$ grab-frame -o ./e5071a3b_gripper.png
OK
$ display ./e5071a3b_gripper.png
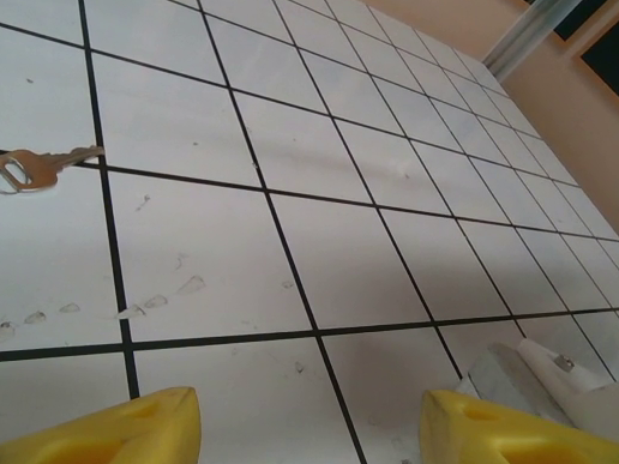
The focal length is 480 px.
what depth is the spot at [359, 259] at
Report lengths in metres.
0.313 meters.

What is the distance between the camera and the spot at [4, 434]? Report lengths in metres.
0.152 meters.

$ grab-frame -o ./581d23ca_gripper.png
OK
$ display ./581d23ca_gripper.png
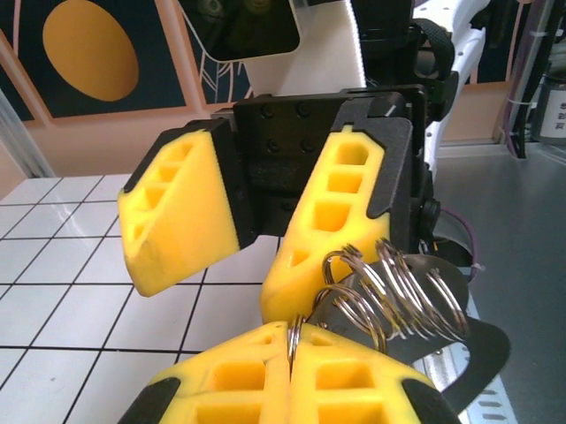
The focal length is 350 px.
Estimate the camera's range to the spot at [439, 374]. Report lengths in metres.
0.346 meters.

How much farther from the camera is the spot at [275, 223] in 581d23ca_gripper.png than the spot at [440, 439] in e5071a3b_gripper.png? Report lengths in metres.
0.092 meters.

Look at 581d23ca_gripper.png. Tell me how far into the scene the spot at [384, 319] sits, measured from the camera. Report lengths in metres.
0.089 meters.

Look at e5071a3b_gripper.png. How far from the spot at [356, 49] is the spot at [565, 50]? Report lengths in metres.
0.481 meters.

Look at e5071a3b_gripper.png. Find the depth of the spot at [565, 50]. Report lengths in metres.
0.821 meters.

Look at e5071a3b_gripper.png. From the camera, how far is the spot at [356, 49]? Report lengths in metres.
0.552 meters.

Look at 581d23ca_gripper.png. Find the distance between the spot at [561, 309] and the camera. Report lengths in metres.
0.386 meters.

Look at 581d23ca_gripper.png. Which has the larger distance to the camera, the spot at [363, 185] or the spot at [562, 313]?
The spot at [562, 313].

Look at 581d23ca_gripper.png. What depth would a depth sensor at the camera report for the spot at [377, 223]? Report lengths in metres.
0.089 meters.

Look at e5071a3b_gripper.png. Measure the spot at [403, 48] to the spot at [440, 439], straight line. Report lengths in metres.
0.652 meters.

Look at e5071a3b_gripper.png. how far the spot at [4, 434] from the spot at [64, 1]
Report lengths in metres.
0.276 meters.

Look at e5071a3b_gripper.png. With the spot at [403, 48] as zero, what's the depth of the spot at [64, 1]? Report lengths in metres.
-0.347 meters.

